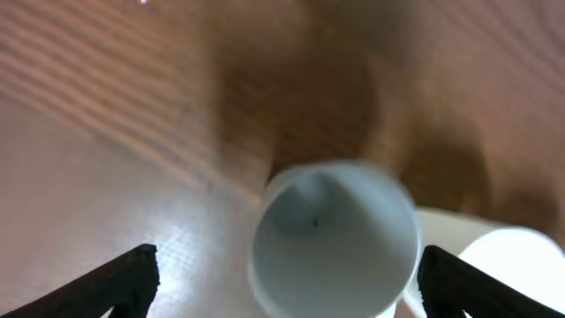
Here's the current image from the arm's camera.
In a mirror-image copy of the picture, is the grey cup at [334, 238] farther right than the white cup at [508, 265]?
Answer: yes
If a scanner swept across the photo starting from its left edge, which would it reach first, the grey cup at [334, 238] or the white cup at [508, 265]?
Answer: the grey cup
